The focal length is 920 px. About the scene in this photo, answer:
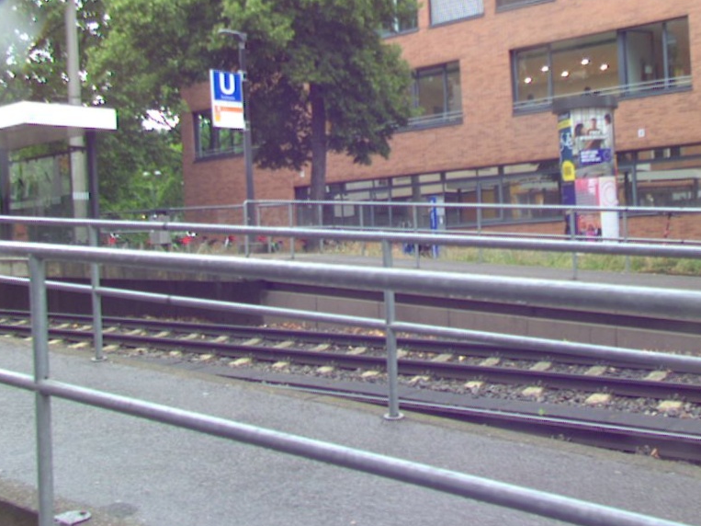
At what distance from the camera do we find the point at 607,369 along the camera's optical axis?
9934 millimetres

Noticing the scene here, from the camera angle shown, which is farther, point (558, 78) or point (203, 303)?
point (558, 78)

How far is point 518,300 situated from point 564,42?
19824 millimetres

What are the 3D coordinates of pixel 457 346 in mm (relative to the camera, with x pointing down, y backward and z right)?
(984, -11221, 1315)

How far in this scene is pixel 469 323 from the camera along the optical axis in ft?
40.5

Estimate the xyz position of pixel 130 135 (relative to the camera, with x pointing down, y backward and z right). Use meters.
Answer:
(-4.60, -34.02, -8.19)

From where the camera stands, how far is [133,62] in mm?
21939

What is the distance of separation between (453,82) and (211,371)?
26.9 metres

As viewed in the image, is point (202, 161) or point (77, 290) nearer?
point (77, 290)

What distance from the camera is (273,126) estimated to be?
2570 centimetres

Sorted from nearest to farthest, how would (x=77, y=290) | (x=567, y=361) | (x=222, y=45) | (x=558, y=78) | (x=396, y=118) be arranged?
(x=567, y=361) < (x=77, y=290) < (x=222, y=45) < (x=396, y=118) < (x=558, y=78)

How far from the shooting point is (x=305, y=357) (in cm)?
1079

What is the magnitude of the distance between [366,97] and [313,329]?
11.0 metres

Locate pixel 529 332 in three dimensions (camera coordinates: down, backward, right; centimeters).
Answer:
(86, -1184, 230)

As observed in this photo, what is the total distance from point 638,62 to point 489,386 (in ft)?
80.6

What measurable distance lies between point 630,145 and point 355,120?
32.6 ft

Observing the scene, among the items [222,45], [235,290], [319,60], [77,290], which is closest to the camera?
[235,290]

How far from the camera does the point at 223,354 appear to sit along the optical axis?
11.6 metres

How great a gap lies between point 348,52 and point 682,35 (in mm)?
13435

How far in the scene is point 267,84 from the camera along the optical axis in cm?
2569

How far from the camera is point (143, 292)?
17022mm

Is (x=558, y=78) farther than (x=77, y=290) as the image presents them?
Yes

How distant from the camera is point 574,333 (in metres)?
11.4
